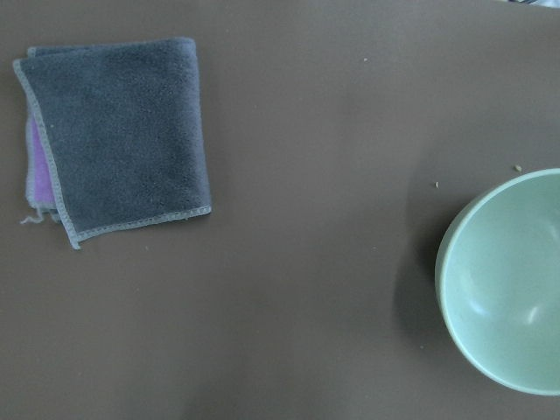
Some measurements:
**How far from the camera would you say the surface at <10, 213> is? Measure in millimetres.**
301 mm

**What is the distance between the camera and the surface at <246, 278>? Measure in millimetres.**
299 mm

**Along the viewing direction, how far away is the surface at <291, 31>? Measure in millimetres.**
284 mm

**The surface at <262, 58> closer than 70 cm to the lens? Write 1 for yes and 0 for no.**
1

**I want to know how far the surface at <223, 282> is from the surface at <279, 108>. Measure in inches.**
5.2 in

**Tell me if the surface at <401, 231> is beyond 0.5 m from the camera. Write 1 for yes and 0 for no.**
0

